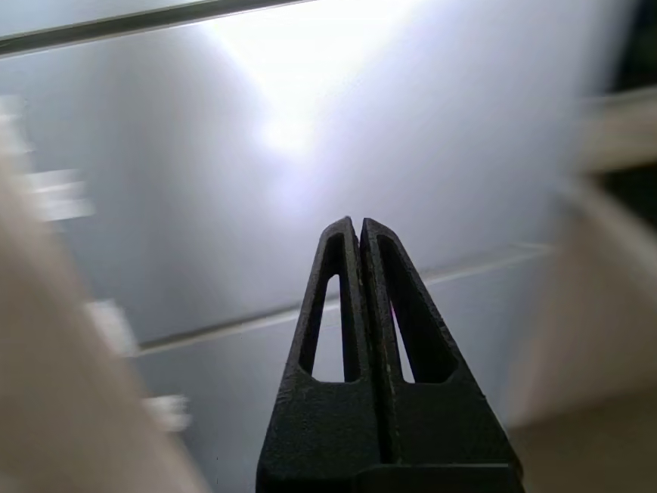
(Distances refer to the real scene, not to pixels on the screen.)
**Pixel x=131, y=429 and pixel x=182, y=321: distance?**
~350 mm

**Give me the depth of pixel x=612, y=363.**
~1152 mm

**What's the range from the camera to pixel x=131, y=429?**
~869 mm

